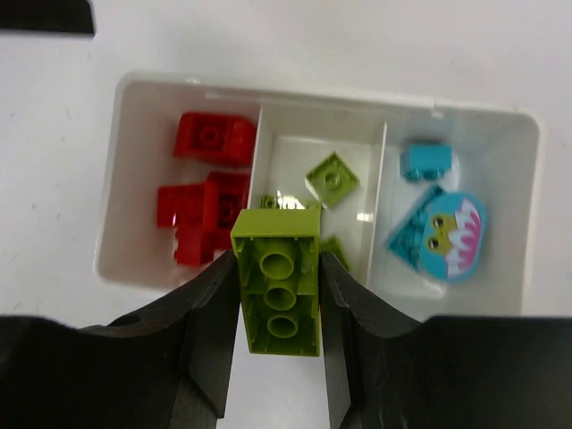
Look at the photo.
Suppose scene points in front of the lens get negative z values. Which object's z is the minimum of the two, the lime green brick at x=280, y=295 or the teal brick at x=426, y=160?
The teal brick
Moving at the same steady speed straight from the camera, which could the gripper reach first, the lime green brick at x=280, y=295 or the teal brick at x=426, y=160?
The lime green brick
With a horizontal ruler's zero at the left edge of the photo, which has the larger reading, the lime green brick at x=280, y=295 or the teal brick at x=426, y=160?
The teal brick
If you numbered the lime green brick at x=280, y=295 and the teal brick at x=426, y=160 from right to left, which would get number 1: the teal brick at x=426, y=160 or the lime green brick at x=280, y=295?
The teal brick
A scan reads the image's pixels row by row starting from the bottom. Which does it reach first, the teal brick at x=426, y=160 or the lime green brick at x=280, y=295?
The lime green brick
